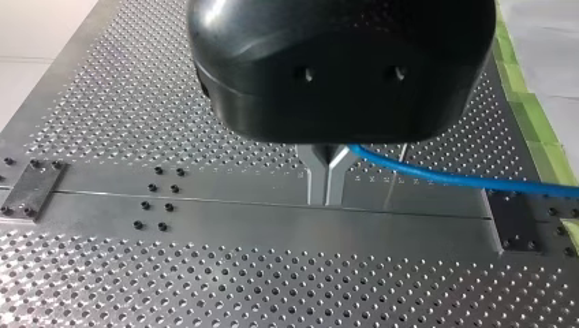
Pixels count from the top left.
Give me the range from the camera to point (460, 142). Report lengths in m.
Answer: About 0.624 m.
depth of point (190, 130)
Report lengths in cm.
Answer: About 63.2 cm.
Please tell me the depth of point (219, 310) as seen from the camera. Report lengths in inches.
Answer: About 17.7 in.
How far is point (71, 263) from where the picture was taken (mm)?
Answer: About 485 mm.
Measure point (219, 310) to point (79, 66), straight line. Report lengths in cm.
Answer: About 52.7 cm.
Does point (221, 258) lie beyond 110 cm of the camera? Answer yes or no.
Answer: No.
